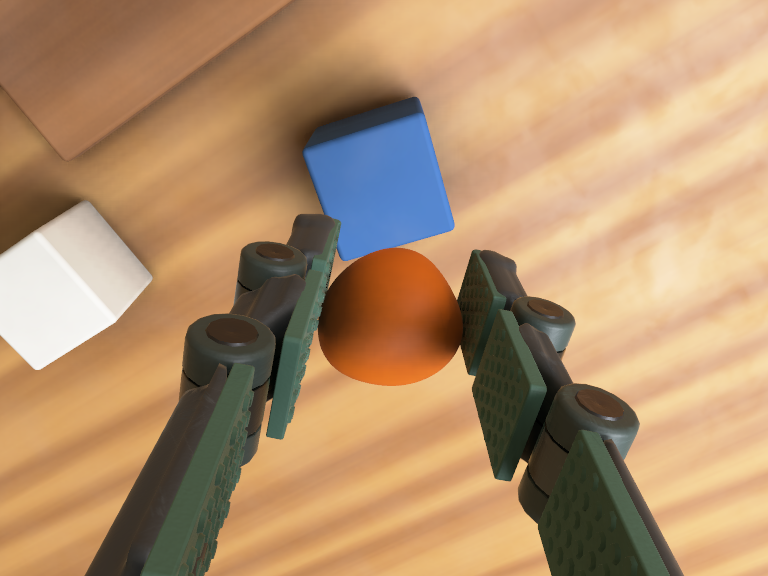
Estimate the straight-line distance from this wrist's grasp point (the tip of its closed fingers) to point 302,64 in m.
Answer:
0.207

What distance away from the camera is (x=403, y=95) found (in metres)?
0.337

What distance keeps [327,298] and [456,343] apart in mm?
37

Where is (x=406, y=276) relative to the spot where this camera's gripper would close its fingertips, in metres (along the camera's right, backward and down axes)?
(0.002, 0.008, -0.006)

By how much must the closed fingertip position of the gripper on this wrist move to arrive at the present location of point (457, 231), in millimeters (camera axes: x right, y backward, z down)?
(39, -198, -37)

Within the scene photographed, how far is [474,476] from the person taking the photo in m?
0.443

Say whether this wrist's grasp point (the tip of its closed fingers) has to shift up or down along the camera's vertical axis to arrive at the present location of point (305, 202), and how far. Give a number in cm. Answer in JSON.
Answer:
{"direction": "up", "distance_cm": 5.3}

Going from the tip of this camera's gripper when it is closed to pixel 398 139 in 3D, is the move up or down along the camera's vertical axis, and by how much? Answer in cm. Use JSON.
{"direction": "up", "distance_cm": 7.2}

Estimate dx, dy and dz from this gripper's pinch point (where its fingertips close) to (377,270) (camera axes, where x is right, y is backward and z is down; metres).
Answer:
(-0.006, 0.006, -0.008)

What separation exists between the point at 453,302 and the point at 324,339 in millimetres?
36

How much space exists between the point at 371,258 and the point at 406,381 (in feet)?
0.115

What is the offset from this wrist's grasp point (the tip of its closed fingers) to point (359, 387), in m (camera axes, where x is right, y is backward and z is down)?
(-0.021, -0.243, 0.063)

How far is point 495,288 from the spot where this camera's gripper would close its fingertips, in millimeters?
26

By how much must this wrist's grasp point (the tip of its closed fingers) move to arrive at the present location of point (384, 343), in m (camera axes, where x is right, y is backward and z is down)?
(-0.004, 0.014, 0.011)

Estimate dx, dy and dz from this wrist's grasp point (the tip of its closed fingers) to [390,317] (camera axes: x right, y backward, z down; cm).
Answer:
(-0.3, 1.4, 0.4)

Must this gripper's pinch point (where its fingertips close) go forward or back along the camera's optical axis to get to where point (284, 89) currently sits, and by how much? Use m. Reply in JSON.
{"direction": "forward", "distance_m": 0.166}

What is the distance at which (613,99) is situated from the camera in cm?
33.7

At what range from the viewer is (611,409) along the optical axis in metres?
0.115

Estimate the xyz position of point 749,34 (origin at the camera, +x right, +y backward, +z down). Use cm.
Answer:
(19.0, -32.3, -13.2)

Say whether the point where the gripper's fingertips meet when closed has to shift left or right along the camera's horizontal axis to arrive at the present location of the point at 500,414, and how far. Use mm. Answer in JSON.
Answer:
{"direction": "right", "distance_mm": 21}
